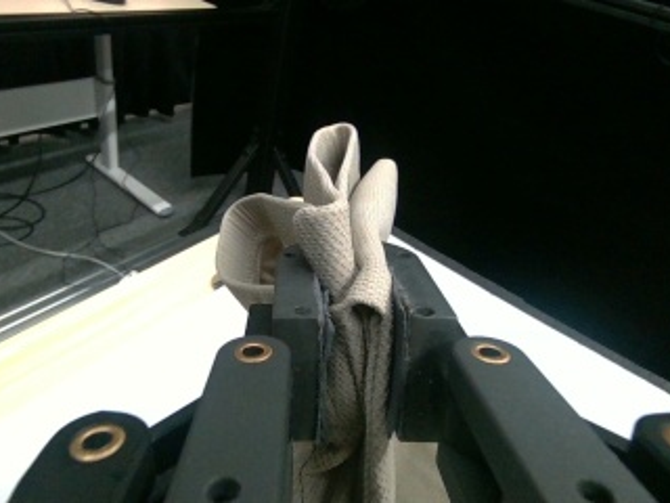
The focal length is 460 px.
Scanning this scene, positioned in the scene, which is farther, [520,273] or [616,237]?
[520,273]

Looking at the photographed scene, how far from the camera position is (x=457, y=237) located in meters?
1.374

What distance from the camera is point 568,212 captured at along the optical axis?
1.156 metres

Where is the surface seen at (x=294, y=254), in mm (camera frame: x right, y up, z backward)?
(-10, -1, -109)

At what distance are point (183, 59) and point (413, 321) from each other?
2556mm

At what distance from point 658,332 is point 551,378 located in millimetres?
749

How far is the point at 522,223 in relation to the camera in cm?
123.6

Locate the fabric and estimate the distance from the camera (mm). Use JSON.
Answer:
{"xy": [342, 260], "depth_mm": 94}

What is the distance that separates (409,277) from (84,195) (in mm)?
1891

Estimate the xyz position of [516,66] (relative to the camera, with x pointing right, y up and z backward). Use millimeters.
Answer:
(436, 449, -1128)

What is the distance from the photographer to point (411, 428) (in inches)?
3.29

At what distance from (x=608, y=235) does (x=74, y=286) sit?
1472 mm

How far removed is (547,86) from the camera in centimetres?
109.8

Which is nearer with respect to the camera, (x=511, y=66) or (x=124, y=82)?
(x=511, y=66)

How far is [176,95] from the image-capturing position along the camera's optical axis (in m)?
2.389

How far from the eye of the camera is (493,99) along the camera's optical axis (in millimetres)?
1187

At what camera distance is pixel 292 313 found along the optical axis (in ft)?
0.262

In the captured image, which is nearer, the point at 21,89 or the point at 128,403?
the point at 128,403
